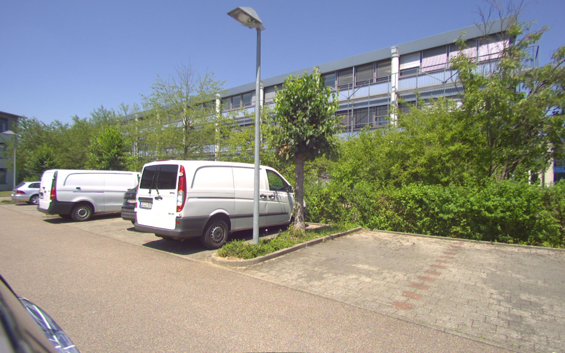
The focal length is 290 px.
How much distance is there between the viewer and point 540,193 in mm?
6361

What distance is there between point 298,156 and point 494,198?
465 centimetres

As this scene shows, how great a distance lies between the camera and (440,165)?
318 inches

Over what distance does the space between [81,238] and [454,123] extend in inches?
426

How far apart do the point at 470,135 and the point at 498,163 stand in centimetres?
153

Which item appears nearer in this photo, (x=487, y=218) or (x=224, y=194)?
(x=224, y=194)

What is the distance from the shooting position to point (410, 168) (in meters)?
9.15

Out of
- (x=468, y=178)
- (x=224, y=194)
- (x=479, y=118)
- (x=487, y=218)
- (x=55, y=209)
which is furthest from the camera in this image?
(x=55, y=209)

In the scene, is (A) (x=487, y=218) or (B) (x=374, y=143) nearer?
(A) (x=487, y=218)

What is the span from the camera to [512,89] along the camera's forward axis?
739 cm

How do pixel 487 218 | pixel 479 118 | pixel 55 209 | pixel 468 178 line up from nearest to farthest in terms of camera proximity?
pixel 487 218, pixel 468 178, pixel 479 118, pixel 55 209

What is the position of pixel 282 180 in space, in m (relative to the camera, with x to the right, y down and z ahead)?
(0.11, 0.13, 8.26)

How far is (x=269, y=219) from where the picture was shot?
7715 mm

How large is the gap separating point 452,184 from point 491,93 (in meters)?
2.23

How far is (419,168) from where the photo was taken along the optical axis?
823 centimetres

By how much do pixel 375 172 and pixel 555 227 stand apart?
16.7 feet

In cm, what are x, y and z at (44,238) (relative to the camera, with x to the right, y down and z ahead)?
(-612, 160, 768)

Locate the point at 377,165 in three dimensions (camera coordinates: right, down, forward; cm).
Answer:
(331, -34, 975)

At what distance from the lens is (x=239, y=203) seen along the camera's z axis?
679cm

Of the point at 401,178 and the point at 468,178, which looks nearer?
the point at 468,178

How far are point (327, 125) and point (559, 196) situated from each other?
5.31 meters

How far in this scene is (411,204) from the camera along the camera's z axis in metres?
7.97

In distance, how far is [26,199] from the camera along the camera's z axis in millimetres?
18074
